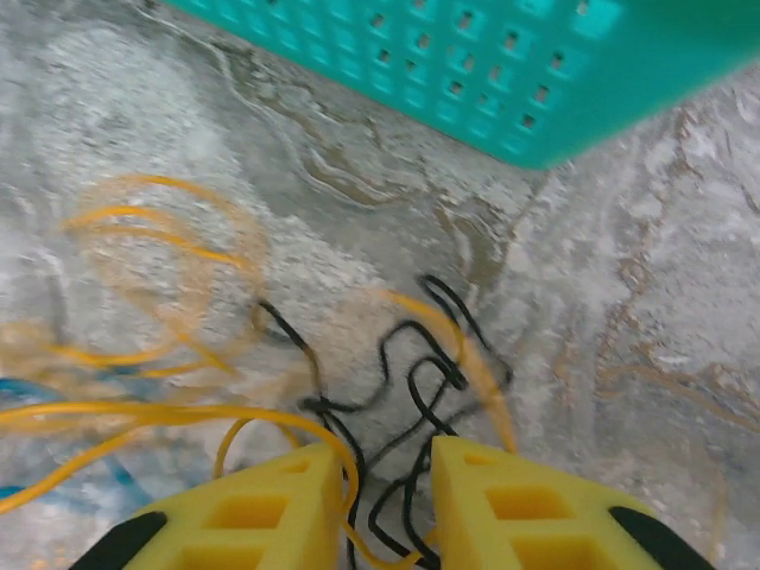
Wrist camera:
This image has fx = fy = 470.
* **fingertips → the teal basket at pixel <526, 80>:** 9 cm
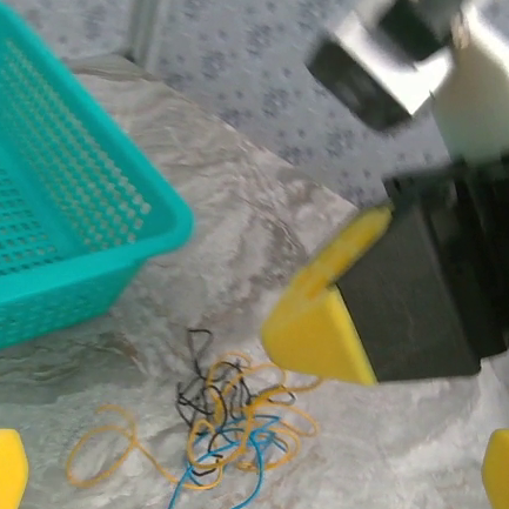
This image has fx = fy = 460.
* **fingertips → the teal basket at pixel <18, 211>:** 37 cm
